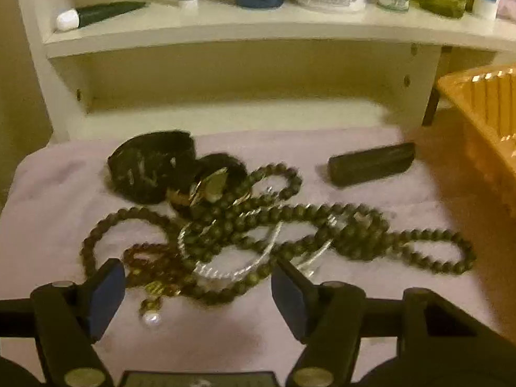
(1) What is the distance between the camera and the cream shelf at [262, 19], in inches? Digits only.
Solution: 10.6
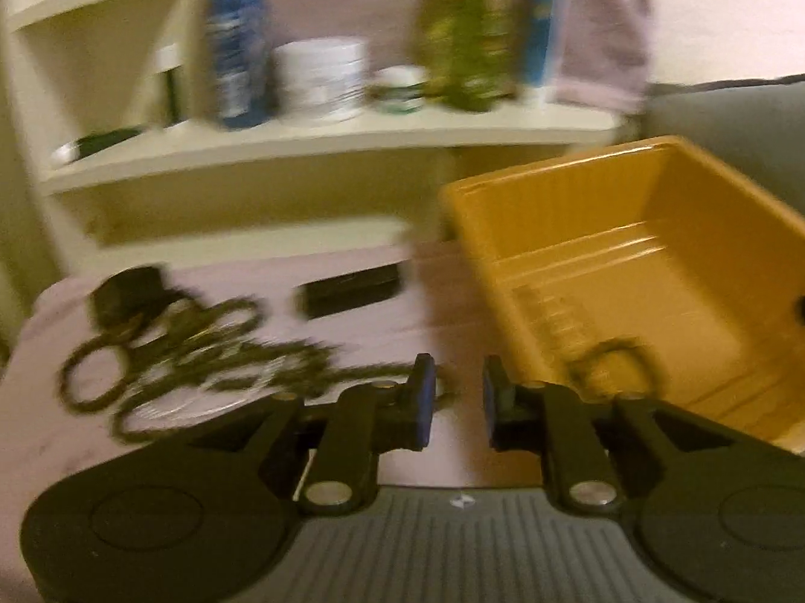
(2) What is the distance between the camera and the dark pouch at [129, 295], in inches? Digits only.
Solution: 9.3
